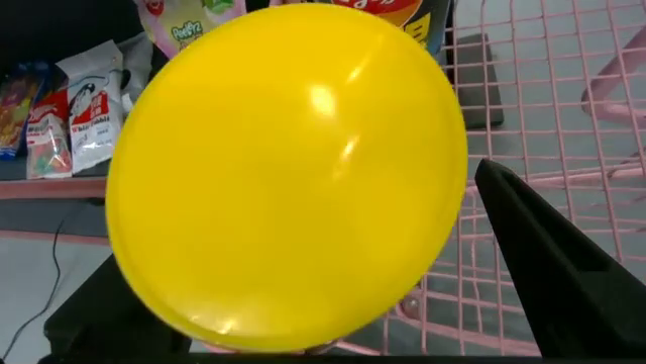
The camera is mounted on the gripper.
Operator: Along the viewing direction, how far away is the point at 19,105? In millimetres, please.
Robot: About 710 millimetres
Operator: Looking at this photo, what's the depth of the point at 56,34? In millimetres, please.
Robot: About 682 millimetres
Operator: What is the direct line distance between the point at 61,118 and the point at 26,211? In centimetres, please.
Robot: About 96.1 centimetres
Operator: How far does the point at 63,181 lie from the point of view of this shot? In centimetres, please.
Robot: About 62.7 centimetres
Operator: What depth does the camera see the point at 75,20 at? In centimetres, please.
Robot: About 63.9 centimetres
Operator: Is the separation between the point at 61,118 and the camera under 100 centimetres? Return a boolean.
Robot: True
